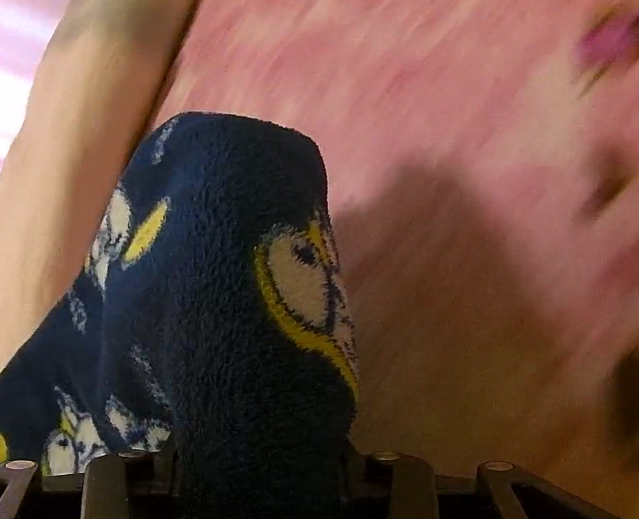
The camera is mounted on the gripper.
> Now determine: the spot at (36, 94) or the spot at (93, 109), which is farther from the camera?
The spot at (36, 94)
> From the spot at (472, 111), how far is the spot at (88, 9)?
603 millimeters
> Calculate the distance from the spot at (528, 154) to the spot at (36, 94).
912 millimeters
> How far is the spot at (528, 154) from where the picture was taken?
228 millimeters
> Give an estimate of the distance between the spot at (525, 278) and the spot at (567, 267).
21 millimeters
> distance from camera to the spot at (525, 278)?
214 millimeters
